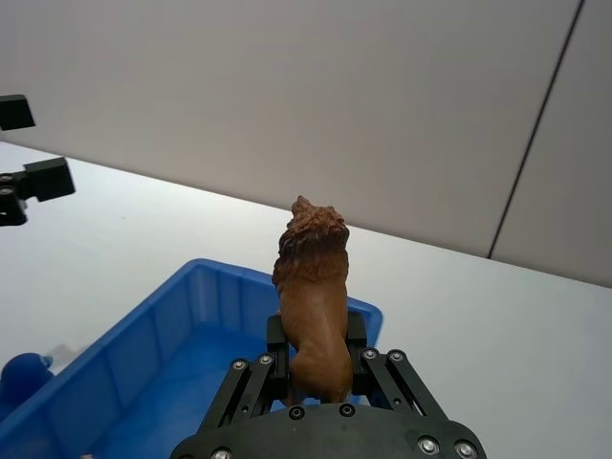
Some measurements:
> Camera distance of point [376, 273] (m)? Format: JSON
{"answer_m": 0.475}
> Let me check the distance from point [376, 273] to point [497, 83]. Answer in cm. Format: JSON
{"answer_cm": 26.2}
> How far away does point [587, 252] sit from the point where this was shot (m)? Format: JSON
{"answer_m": 0.470}
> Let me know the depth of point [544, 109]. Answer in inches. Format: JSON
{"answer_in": 16.6}
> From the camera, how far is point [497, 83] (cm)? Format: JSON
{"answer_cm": 42.8}
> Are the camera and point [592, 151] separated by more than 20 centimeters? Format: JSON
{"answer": true}
